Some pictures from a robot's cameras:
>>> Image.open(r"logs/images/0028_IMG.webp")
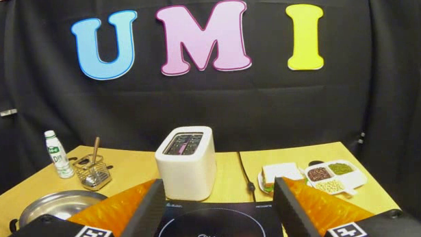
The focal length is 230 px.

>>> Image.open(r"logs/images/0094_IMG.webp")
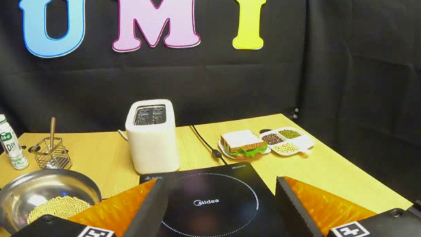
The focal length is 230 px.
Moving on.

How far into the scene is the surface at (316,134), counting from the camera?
1075 millimetres
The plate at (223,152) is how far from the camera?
640 millimetres
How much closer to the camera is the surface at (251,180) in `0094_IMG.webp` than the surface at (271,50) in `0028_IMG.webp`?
305 millimetres
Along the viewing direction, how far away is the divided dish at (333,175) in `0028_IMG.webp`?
517 millimetres
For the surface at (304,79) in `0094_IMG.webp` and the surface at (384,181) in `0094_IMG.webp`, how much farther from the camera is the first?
302 millimetres
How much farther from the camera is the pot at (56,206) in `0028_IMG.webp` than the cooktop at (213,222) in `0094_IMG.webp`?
54 millimetres
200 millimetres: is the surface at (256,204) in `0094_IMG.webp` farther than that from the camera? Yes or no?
yes
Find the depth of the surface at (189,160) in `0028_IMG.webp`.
494 millimetres
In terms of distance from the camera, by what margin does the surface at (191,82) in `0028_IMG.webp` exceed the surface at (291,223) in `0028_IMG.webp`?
718 millimetres
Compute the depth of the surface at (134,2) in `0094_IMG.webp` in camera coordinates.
672 millimetres
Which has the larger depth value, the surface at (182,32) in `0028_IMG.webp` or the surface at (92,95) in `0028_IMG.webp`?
the surface at (92,95) in `0028_IMG.webp`
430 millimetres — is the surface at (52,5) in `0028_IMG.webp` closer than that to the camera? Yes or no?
no
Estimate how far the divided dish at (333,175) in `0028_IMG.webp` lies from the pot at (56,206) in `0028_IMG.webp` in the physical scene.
723 millimetres
